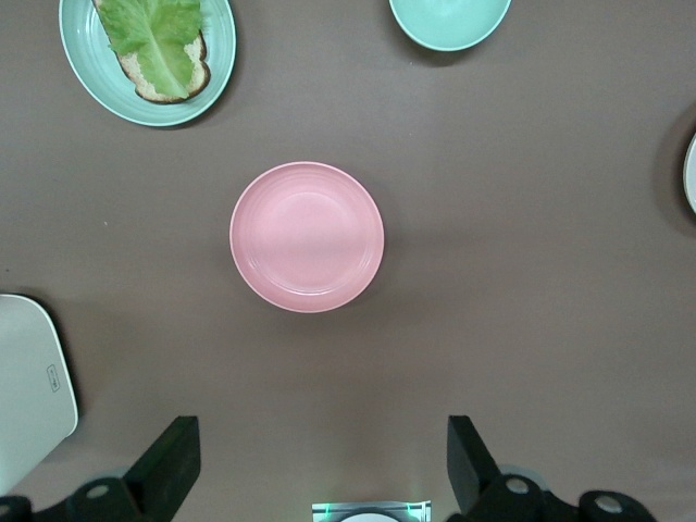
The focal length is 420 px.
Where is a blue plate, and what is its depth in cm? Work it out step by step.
Position in the image: (438, 24)
Opposite edges: (400, 25), (497, 25)
Apparent size = 497 - 400 = 97 px
Actual size ≈ 10.3 cm
Depth = focal length × actual size / apparent size = 420 × 10.3 / 97 = 44.6 cm
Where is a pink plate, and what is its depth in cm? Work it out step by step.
Position in the image: (306, 227)
Opposite edges: (231, 237), (383, 237)
Apparent size = 383 - 231 = 152 px
Actual size ≈ 19.6 cm
Depth = focal length × actual size / apparent size = 420 × 19.6 / 152 = 54.2 cm
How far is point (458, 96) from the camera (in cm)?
51.7
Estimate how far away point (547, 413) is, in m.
0.634
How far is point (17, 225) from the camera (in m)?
0.559
